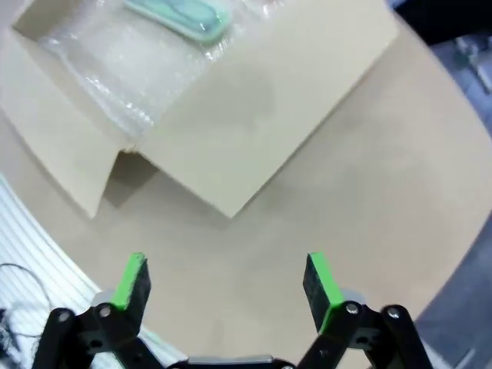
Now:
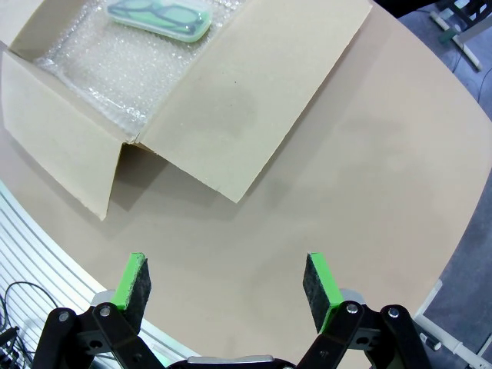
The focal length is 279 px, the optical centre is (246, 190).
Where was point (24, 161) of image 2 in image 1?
[18, 143]
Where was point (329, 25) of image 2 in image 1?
[352, 44]
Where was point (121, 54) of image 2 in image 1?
[129, 44]
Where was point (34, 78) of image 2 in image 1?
[34, 63]
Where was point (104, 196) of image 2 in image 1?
[96, 195]
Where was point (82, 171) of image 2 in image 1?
[76, 167]
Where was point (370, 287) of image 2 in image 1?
hidden
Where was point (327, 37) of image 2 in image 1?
[348, 56]
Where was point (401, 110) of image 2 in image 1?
[412, 139]
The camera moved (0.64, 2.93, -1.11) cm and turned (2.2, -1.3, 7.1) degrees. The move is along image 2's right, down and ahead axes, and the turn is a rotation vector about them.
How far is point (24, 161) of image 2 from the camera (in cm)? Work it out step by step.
Match in image 1: (18, 143)
Lens distortion: too large to triangulate
Depth by eye ≈ 33.4 cm
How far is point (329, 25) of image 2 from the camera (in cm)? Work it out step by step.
Match in image 1: (352, 44)
Lens distortion: too large to triangulate
Depth by eye ≈ 29.1 cm
